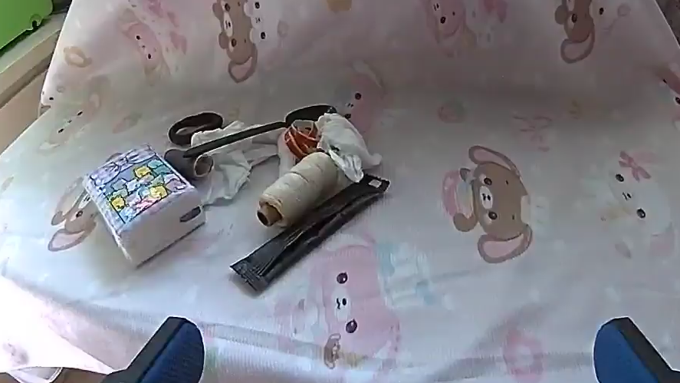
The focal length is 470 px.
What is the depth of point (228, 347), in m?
0.20
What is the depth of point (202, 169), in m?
0.28
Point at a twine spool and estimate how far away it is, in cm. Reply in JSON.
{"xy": [295, 191], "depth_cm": 25.2}
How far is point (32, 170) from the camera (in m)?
0.30
